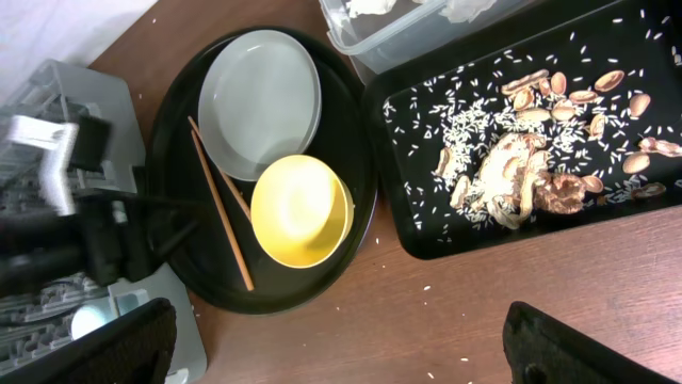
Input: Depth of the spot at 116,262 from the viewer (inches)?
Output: 10.2 inches
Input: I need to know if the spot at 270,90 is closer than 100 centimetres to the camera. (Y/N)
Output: Y
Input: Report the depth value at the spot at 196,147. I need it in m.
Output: 0.491 metres
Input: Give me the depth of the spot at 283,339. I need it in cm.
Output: 42.8 centimetres
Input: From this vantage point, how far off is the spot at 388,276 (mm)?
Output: 375 millimetres
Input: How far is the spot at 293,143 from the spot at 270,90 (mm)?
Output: 80 millimetres
